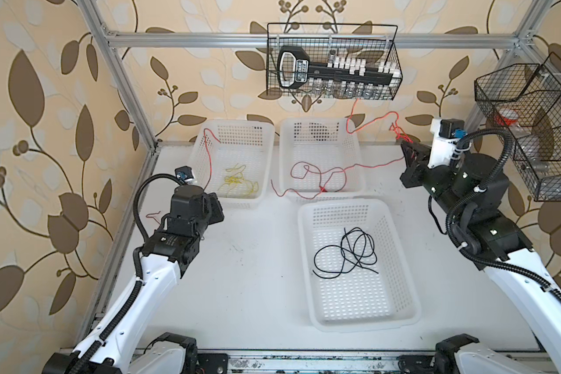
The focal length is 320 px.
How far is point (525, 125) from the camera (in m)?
0.844
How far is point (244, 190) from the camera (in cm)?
108.3
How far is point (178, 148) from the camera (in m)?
1.227
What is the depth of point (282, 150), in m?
1.062
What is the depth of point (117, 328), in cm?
44.1
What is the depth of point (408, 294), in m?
0.778
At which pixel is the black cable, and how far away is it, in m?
(355, 250), 0.930 m
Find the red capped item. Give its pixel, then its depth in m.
(506, 117), 0.816 m
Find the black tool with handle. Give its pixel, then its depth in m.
(295, 69), 0.853 m
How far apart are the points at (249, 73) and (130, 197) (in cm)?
60.1
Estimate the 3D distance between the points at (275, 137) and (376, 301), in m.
0.598
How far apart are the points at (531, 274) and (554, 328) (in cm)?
6.8
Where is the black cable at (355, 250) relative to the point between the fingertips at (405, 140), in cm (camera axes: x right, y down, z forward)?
-5.3, 28.8, 24.5
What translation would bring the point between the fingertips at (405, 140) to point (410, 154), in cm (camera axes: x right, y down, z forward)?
0.5, 3.1, -1.5
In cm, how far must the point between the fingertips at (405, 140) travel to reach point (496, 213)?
22.5
